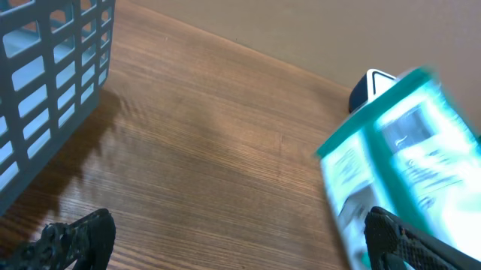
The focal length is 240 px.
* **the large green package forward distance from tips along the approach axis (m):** 0.123
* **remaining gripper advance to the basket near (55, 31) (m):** 0.101
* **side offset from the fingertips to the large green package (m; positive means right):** 0.148
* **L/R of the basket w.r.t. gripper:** left
